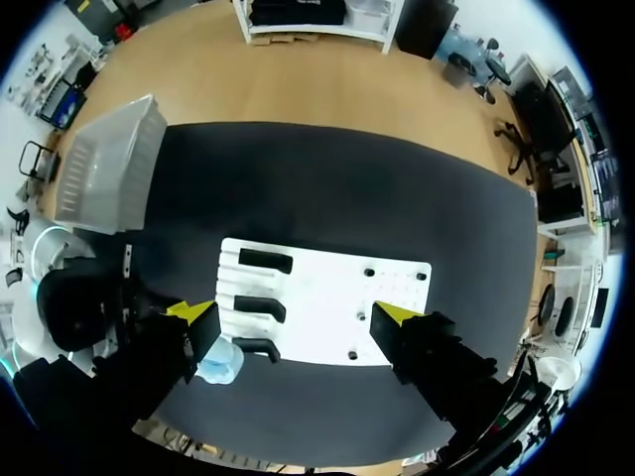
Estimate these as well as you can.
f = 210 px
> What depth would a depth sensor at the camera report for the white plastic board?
0.260 meters.
